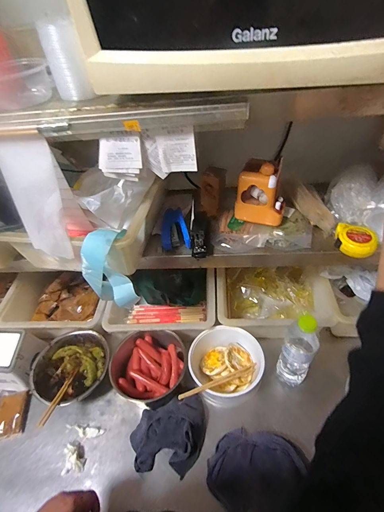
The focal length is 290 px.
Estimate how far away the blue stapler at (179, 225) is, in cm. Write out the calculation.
Endpoints: (170, 208), (170, 251)
True span ≈ 9.2 cm
Span in pixels = 251 − 208 = 43 px
Depth = focal length × true span / span in pixels = 290 × 9.2 / 43 = 62.0 cm
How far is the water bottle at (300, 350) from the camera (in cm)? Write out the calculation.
Endpoints: (311, 315), (285, 384)
True span ≈ 15.5 cm
Span in pixels = √((311 − 285)² + (384 − 315)²) = 74 px
Depth = focal length × true span / span in pixels = 290 × 15.5 / 74 = 60.7 cm
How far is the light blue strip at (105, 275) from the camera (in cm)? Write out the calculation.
Endpoints: (102, 228), (120, 307)
True span ≈ 14.2 cm
Span in pixels = √((120 − 102)² + (307 − 228)²) = 81 px
Depth = focal length × true span / span in pixels = 290 × 14.2 / 81 = 50.8 cm
